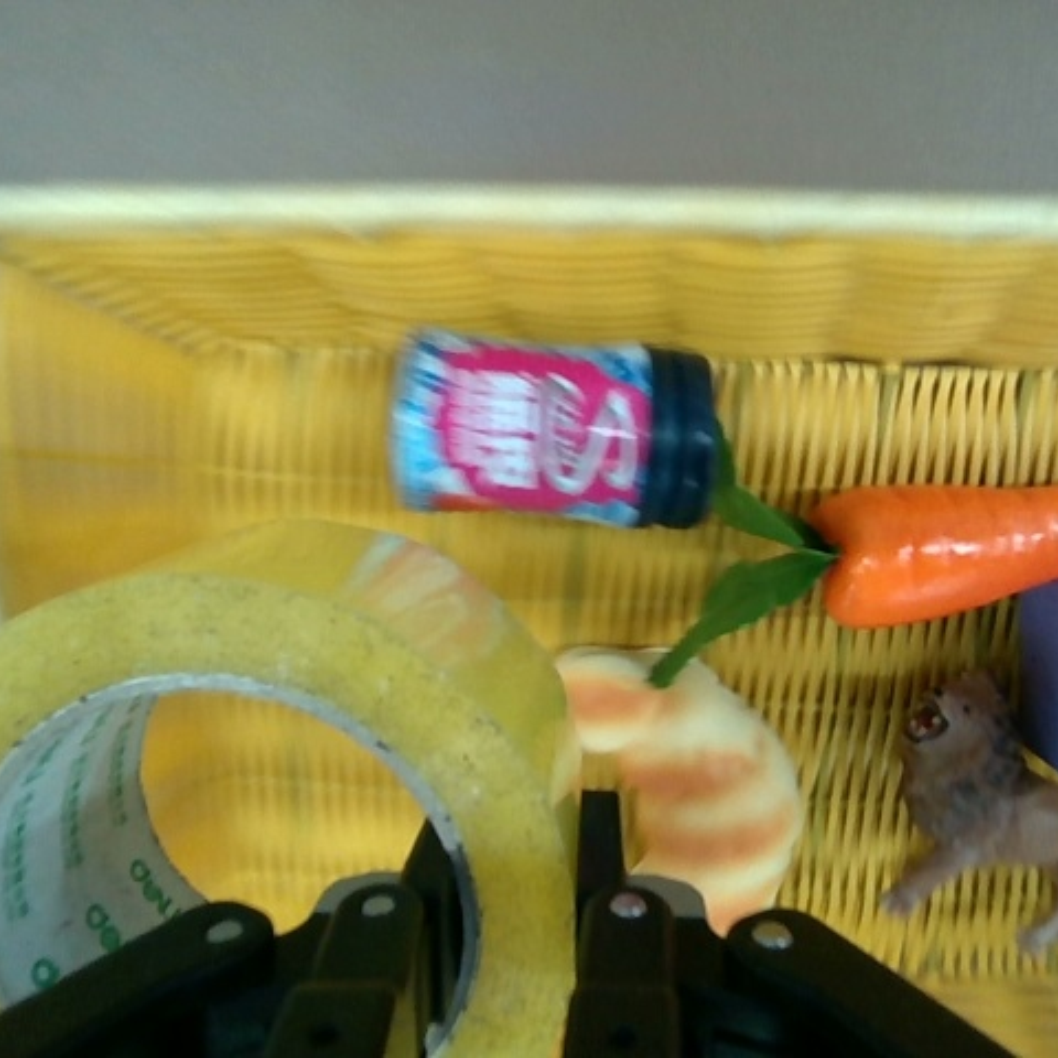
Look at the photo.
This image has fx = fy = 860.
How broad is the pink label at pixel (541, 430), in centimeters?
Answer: 5.1 cm
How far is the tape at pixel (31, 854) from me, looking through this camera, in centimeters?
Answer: 14.3 cm
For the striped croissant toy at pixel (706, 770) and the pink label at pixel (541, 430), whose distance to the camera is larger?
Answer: the striped croissant toy
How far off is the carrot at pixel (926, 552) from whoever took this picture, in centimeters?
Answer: 22.9 cm
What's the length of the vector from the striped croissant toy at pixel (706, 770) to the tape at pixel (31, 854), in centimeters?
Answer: 16.5 cm
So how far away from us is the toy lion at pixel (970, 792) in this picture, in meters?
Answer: 0.255 m
